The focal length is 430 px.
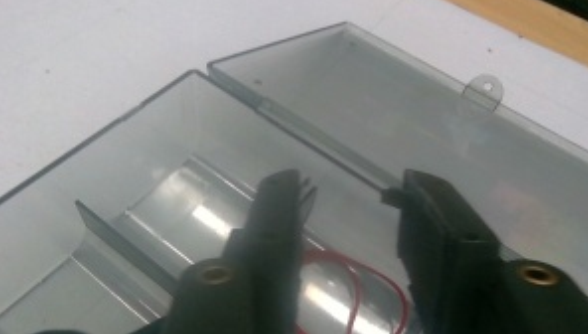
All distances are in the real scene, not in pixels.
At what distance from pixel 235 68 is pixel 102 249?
0.117 m

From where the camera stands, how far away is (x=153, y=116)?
161 millimetres

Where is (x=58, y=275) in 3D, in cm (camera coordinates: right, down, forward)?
(-8.5, 3.9, 15.8)

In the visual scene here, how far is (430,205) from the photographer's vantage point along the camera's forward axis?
0.278 feet

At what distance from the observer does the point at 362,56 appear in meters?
0.251

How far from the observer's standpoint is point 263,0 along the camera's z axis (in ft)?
0.907

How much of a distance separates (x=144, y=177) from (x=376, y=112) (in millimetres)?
119

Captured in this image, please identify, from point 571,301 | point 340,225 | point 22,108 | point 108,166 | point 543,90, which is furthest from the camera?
point 543,90

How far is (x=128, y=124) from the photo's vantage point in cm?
15.3

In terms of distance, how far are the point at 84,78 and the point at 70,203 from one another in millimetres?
95

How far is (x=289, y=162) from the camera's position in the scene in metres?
0.192

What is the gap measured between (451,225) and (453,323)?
0.018 m

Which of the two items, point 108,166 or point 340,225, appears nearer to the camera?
point 108,166

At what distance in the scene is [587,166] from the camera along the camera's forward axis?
0.218m

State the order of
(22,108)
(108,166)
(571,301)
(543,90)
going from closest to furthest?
(571,301), (108,166), (22,108), (543,90)

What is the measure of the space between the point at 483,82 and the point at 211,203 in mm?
167

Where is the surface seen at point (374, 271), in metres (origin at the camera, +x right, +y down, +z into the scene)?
(0.032, 0.041, 0.165)

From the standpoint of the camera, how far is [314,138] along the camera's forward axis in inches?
6.10

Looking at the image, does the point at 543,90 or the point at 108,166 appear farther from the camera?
the point at 543,90

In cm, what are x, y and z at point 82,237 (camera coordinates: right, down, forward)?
(-7.8, 2.6, 16.3)

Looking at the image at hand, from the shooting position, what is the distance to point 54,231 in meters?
0.150

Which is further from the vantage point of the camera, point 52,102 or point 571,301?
point 52,102

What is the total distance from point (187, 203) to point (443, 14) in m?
0.215
